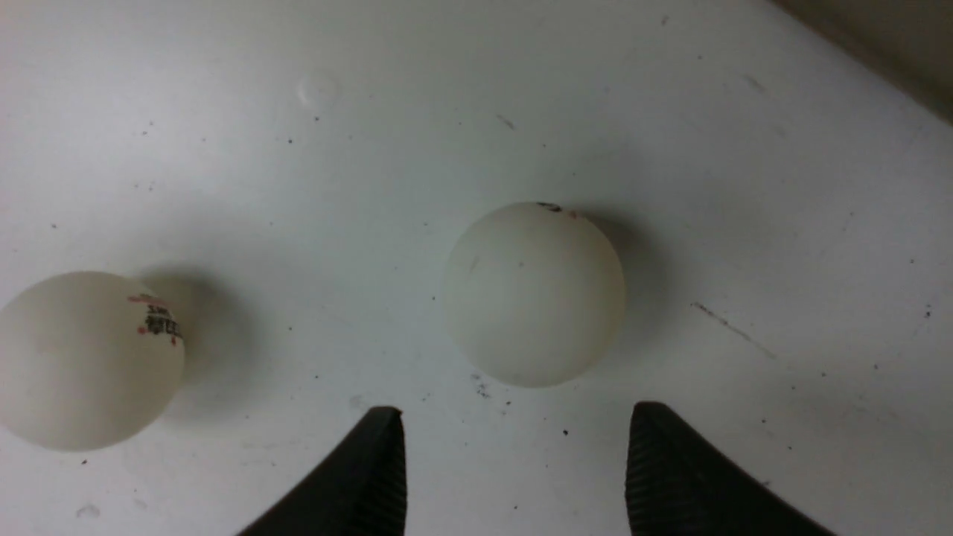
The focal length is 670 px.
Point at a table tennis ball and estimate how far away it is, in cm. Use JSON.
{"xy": [91, 339], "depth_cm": 14.5}
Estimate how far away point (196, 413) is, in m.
0.18
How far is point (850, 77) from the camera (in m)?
0.16
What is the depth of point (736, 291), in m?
0.17
